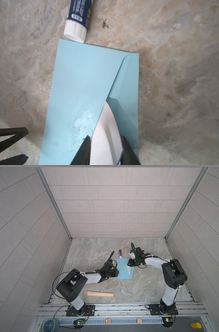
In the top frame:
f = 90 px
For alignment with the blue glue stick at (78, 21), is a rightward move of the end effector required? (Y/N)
N.
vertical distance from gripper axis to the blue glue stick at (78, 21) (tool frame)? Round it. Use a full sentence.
The gripper's vertical error to the blue glue stick at (78, 21), expressed in its own frame, is 4 inches up.
